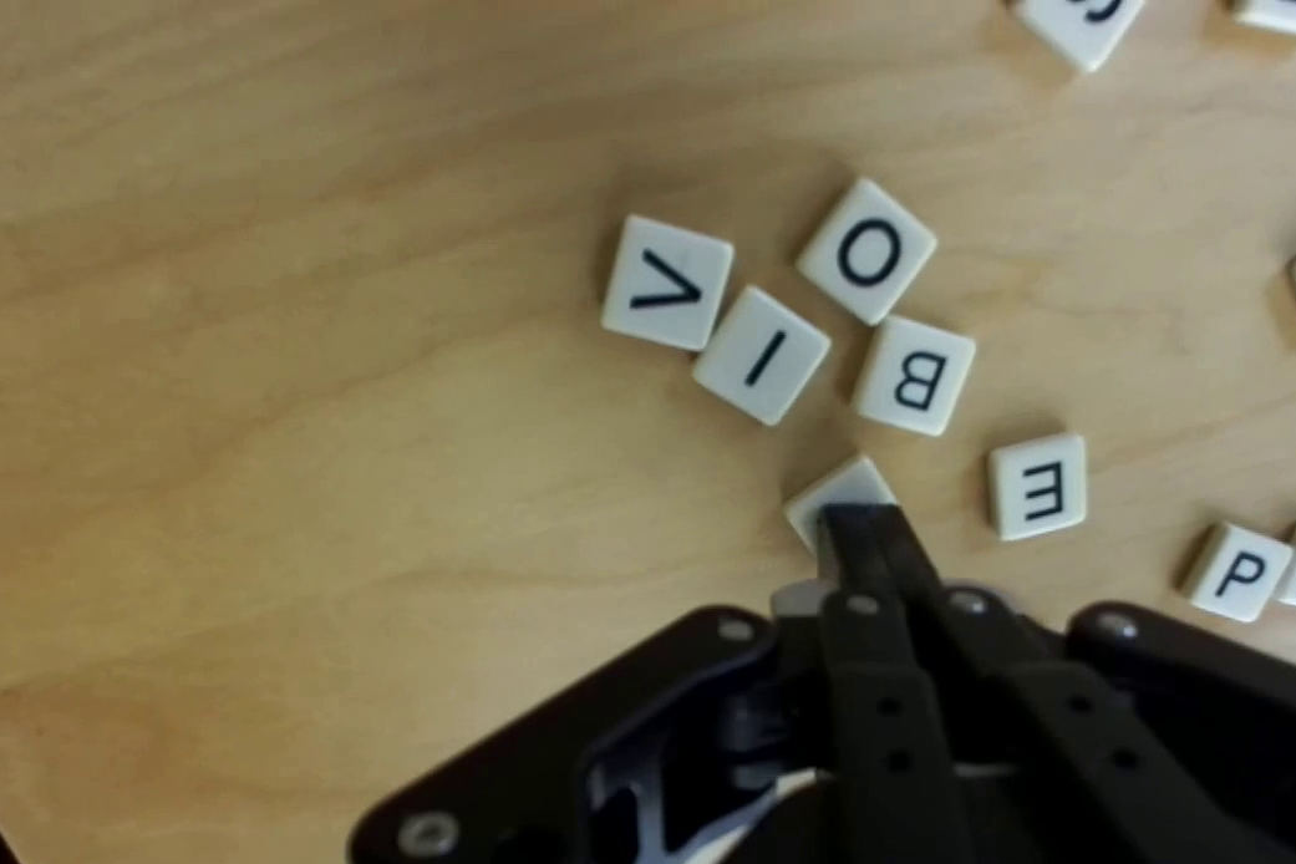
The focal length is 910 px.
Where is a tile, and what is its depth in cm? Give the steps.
Pixel: (837, 489)
Endpoints: (793, 528), (882, 475)
Apparent span = √((882 − 793)² + (528 − 475)²) = 104 px
True span ≈ 1.9 cm
Depth = focal length × true span ÷ apparent span = 910 × 1.9 ÷ 104 = 16.6 cm
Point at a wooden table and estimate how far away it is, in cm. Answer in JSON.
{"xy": [273, 497], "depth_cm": 15.3}
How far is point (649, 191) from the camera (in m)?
0.148
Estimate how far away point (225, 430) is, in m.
0.148
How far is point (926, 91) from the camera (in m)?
0.152
